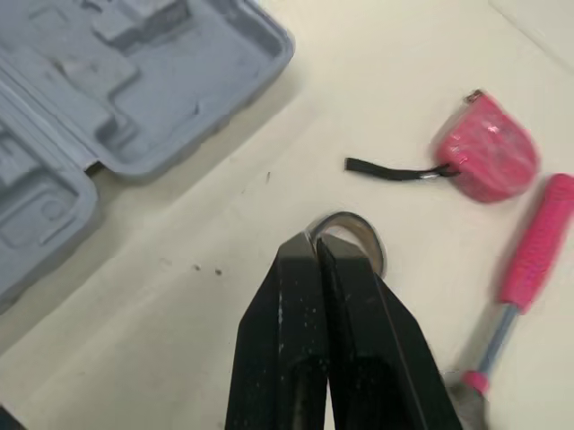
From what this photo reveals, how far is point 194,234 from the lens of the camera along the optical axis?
165 mm

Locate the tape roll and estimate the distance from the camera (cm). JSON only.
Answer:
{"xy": [354, 225], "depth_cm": 17.9}

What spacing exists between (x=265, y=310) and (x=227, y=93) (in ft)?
0.472

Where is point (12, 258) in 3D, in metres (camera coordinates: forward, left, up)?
(0.125, 0.099, -0.015)

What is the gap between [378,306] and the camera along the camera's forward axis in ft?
0.216

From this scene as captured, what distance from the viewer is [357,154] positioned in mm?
200

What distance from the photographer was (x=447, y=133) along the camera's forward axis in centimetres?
21.0

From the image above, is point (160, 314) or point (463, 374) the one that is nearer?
point (160, 314)

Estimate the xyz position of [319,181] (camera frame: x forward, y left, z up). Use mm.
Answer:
(189, -17, 19)

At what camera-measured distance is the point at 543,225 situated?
200mm

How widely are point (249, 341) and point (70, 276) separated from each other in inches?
4.77

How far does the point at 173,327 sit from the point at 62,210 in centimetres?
6.7

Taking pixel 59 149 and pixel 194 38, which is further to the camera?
pixel 194 38

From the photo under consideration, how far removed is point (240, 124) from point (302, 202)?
5.3cm

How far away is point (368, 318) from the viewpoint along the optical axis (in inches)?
2.49

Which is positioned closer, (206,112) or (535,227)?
(206,112)

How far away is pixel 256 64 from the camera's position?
0.193 metres

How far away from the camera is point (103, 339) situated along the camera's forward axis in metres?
0.144
